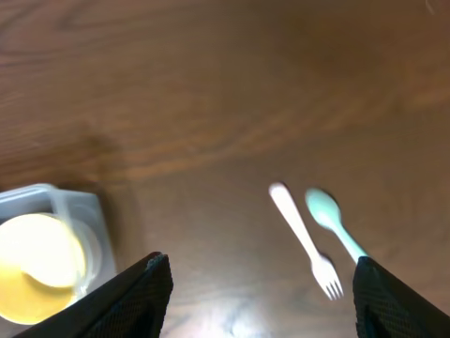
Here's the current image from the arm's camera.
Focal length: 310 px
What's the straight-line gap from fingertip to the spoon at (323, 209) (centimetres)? 30.0
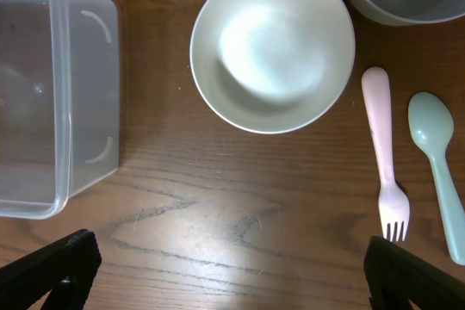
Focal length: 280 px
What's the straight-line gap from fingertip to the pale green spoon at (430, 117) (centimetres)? 22.8
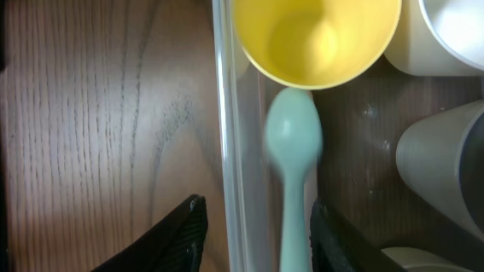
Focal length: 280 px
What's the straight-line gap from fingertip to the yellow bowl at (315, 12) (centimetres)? 15.5
